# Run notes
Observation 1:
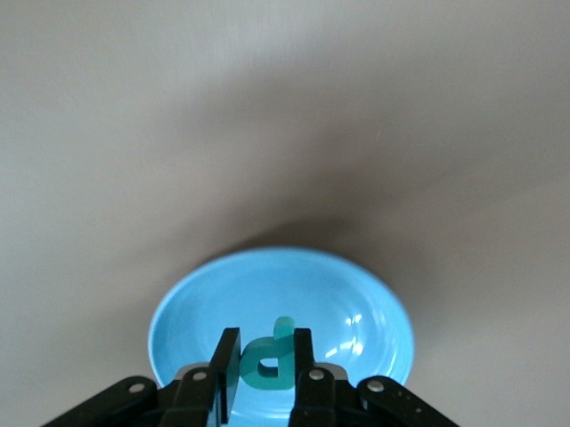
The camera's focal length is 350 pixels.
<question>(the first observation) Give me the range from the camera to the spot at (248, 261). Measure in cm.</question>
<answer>23.3 centimeters</answer>
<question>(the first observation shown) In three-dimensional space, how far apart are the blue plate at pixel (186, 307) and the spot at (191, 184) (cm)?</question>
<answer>9.3 centimeters</answer>
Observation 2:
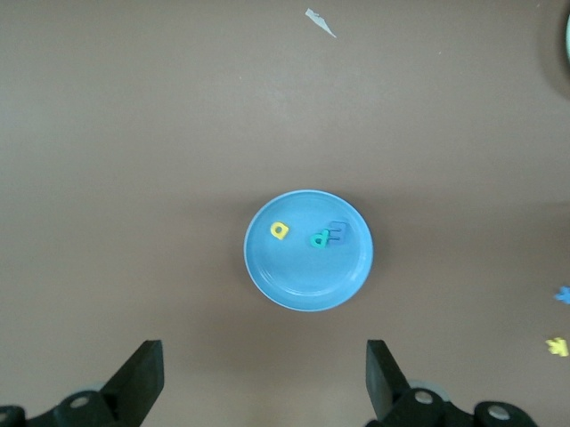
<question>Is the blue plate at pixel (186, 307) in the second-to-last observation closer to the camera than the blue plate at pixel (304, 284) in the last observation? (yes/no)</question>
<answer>yes</answer>
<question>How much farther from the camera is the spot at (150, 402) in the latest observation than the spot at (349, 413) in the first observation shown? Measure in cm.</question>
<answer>2.9 centimeters</answer>
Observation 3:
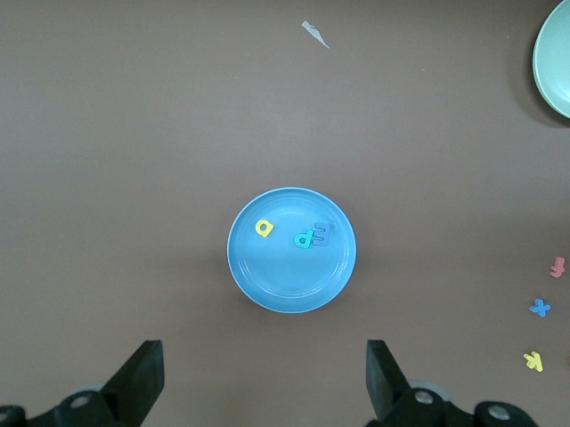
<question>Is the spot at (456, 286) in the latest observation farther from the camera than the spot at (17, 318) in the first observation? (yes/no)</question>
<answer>yes</answer>
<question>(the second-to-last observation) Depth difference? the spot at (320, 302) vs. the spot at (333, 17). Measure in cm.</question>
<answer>7.7 centimeters</answer>
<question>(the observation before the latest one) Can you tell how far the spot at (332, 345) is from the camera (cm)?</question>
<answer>59.5 centimeters</answer>
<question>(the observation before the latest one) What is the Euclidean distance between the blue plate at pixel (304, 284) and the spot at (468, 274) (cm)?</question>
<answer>26.6 centimeters</answer>
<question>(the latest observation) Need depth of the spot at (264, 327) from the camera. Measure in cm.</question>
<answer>57.0 centimeters</answer>
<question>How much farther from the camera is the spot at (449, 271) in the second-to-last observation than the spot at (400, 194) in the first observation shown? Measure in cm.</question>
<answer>32.5 centimeters</answer>
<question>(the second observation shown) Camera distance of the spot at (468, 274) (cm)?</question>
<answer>55.5 centimeters</answer>
